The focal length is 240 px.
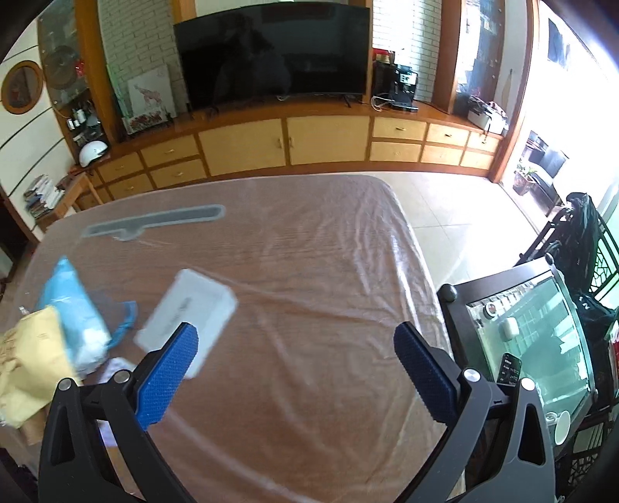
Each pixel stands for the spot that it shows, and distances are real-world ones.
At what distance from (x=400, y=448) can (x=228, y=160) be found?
1671mm

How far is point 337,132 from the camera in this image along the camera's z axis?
1.396 m

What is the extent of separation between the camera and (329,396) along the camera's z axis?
14.7cm

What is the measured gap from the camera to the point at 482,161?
157.0 cm

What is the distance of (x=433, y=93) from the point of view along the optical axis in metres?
1.516

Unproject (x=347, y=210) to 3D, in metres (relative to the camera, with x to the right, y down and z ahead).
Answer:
(0.054, -0.056, 0.259)

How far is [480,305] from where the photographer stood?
43.6cm

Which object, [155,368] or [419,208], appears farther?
[419,208]

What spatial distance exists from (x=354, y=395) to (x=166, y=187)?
6.079 feet

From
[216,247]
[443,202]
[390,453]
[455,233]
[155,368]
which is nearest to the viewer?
[155,368]

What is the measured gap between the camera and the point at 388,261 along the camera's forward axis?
216 mm

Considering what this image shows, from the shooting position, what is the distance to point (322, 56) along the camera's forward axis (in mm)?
1109

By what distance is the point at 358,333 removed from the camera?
176 mm

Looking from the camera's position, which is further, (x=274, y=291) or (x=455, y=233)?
(x=455, y=233)

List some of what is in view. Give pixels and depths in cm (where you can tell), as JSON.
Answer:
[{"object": "wooden sideboard", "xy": [282, 143], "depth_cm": 143.3}, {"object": "white plastic lid", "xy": [190, 313]}, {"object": "blue bag", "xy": [74, 306]}, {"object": "grey strip", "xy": [155, 224], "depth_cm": 26.0}, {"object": "yellow paper bag", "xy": [27, 364]}, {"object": "glass-topped dark cabinet", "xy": [534, 329]}]

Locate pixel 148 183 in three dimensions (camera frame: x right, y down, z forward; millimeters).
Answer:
(-1133, -580, 1478)

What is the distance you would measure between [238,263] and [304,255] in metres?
0.063

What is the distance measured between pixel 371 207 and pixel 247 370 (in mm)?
212
